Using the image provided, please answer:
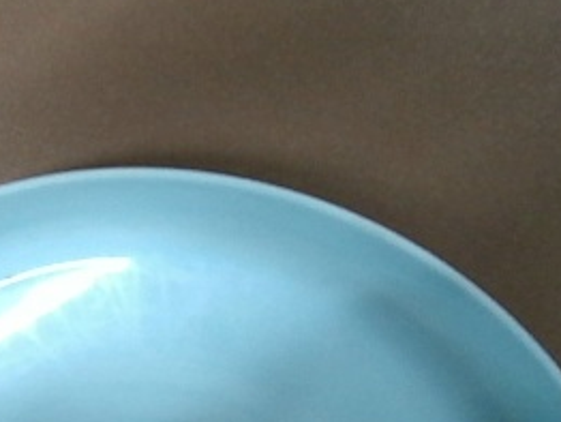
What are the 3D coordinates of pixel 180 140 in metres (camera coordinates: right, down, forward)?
(-0.019, -0.013, 0.161)

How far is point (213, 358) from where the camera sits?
0.153 meters

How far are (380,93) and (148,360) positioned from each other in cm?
6.6

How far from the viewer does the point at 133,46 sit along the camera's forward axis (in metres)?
0.160

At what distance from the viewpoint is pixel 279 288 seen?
0.152m

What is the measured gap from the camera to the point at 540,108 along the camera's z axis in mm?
166

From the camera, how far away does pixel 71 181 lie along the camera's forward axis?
139 millimetres

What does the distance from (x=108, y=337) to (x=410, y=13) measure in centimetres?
8.1

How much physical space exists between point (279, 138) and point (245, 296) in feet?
0.102

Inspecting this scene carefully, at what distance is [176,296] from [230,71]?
4.4cm

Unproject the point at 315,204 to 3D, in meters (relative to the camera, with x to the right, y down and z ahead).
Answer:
(0.006, -0.001, 0.146)

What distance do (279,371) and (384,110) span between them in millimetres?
52

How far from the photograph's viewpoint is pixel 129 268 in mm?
150

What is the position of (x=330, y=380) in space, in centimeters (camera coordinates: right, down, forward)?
(0.9, 3.1, 15.5)

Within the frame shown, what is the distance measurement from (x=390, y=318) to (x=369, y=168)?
2.9 cm

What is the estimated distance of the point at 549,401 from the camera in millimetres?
150

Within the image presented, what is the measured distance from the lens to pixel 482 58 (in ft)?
0.540

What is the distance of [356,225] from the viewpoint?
5.77 inches
